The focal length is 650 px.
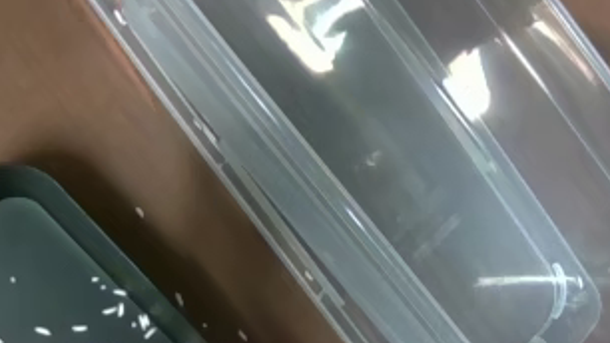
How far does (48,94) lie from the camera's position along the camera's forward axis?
301mm

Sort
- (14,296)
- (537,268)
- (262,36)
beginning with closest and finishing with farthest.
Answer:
(14,296) → (262,36) → (537,268)

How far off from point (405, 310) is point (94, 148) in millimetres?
162

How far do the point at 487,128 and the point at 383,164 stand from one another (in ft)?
0.213

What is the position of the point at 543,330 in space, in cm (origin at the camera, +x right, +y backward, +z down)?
(13.5, -37.8, 9.1)

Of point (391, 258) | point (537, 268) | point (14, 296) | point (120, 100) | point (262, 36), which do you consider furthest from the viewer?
point (537, 268)

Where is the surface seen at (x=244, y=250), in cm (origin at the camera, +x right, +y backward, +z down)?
(-3.1, -32.5, 4.0)

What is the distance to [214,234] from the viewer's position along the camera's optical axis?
32.1 centimetres

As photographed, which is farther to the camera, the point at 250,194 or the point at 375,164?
the point at 375,164

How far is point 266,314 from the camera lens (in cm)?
32.5

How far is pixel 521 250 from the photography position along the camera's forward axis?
38.0cm

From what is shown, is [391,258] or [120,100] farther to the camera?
[120,100]

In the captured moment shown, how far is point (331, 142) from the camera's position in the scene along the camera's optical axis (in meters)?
0.349

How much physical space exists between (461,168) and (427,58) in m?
0.065

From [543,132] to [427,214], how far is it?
0.238 ft

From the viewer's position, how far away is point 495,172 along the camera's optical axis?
377 millimetres

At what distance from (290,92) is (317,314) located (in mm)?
116

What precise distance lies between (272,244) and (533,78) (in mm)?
149

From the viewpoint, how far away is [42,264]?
0.286m

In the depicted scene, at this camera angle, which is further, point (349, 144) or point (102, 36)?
point (349, 144)

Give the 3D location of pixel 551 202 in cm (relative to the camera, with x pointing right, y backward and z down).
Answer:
(13.7, -37.4, 1.8)

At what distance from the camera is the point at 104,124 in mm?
309

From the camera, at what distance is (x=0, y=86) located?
294mm
